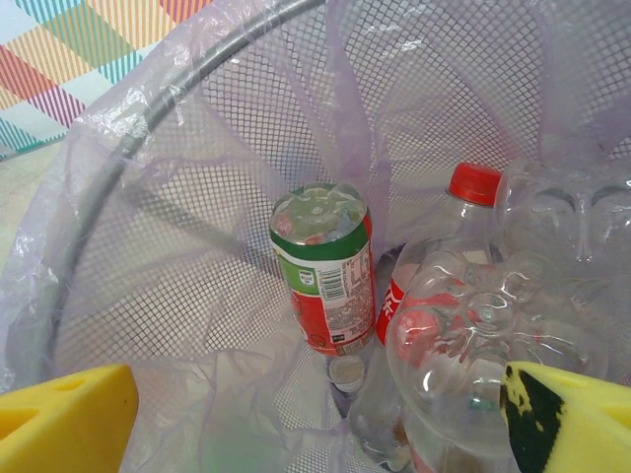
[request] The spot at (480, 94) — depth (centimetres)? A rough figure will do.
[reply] 18
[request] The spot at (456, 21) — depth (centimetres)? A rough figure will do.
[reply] 15
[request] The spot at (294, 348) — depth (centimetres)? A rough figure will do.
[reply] 30
